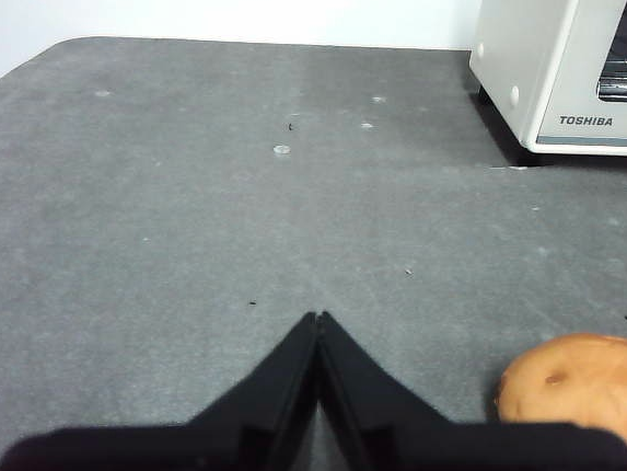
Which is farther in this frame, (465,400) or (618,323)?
(618,323)

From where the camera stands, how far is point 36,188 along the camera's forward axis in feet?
1.26

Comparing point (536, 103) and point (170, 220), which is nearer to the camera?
point (170, 220)

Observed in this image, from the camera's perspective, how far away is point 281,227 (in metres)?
0.35

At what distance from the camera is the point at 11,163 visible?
0.42 m

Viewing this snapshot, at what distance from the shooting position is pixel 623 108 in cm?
38.1

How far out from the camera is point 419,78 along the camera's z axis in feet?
2.01

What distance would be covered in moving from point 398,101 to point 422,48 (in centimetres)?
21.3

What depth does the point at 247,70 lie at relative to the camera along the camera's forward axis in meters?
0.62

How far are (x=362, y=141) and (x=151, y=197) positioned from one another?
0.657 ft

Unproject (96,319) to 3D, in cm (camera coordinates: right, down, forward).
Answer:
(-12.1, 4.7, 28.0)

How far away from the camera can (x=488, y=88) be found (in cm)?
49.8

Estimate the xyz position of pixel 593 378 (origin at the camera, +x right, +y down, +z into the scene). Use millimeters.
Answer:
(111, 56, 197)

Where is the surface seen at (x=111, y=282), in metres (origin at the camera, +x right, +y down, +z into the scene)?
(-0.123, 0.028, 0.304)

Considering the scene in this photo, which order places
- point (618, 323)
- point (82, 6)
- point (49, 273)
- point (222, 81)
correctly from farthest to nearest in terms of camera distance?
1. point (82, 6)
2. point (222, 81)
3. point (49, 273)
4. point (618, 323)

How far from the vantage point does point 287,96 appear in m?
0.55

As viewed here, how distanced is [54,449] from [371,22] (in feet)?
2.42

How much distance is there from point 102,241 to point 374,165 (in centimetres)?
22.6

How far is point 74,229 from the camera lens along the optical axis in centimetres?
34.6

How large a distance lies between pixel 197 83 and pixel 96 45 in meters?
0.21

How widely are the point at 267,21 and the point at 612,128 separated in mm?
493

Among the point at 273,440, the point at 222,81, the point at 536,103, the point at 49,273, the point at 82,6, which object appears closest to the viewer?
the point at 273,440

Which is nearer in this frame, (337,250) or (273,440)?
(273,440)
